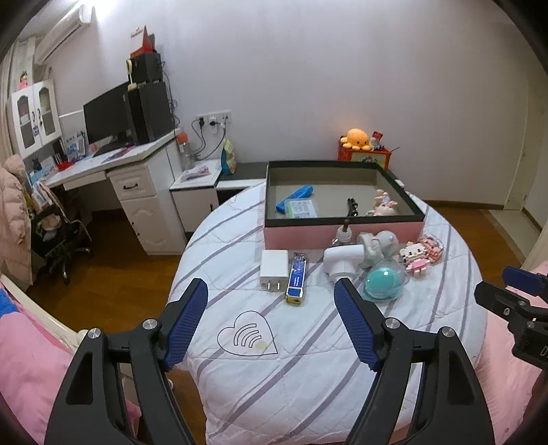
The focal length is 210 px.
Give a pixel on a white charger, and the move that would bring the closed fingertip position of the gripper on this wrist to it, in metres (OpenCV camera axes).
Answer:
[273, 265], offset (0.006, 0.020, 0.153)

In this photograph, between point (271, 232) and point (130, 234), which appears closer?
point (271, 232)

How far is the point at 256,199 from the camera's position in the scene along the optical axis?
45.8 cm

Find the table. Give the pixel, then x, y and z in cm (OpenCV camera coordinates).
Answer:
[308,359], at (4.3, 14.5, 19.2)

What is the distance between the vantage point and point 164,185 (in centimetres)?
111.7

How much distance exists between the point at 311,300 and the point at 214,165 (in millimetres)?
1260

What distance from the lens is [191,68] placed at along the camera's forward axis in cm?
103.1

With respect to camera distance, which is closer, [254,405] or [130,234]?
[254,405]

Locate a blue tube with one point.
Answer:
(298, 194)

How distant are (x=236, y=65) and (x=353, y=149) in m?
0.91

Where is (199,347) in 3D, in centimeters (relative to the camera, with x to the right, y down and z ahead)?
(-8.1, 14.4, 20.9)

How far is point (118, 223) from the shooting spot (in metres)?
1.68

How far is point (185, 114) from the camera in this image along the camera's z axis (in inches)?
48.73

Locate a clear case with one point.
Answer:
(384, 283)

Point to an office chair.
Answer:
[58, 240]

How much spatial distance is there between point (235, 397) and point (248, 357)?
0.163 feet

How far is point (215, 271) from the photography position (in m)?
0.30

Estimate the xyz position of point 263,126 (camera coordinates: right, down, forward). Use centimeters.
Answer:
(-3.8, -66.0, 130.2)

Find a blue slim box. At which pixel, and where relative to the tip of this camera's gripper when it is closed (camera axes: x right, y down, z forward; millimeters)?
(296, 281), offset (37, 39, 137)

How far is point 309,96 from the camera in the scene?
1166mm

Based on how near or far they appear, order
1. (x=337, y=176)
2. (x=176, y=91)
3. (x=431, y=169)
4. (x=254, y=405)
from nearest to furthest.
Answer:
(x=254, y=405) → (x=337, y=176) → (x=176, y=91) → (x=431, y=169)

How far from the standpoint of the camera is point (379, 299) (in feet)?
0.78

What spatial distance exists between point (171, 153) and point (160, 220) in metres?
0.43
